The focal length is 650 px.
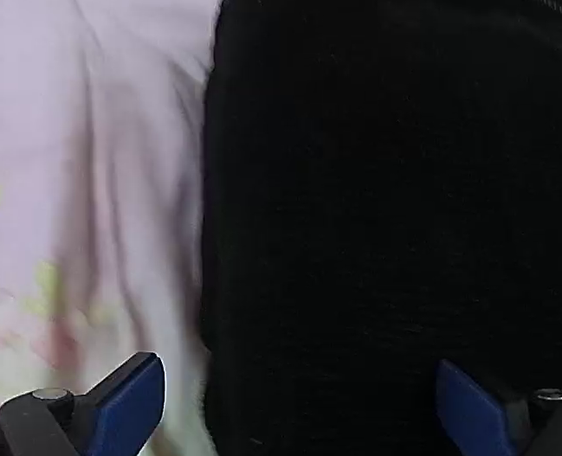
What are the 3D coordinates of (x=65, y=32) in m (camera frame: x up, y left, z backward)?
(0.097, 0.109, -0.300)

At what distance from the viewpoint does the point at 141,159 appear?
0.273m

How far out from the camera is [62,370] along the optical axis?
0.215 meters

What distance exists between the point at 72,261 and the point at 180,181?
6.0 cm

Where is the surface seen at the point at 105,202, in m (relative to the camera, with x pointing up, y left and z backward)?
(0.010, 0.072, -0.258)

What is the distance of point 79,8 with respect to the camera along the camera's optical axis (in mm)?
312

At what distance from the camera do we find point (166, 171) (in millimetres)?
273

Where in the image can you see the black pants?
[435,188]

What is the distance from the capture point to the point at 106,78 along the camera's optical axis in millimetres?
293

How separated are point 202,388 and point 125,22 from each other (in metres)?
0.194

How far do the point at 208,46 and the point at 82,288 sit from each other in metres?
0.148

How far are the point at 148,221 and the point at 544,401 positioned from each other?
0.189 meters

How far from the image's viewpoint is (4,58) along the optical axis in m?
0.283

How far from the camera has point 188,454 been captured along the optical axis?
0.215m

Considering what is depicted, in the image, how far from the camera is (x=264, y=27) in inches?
7.56
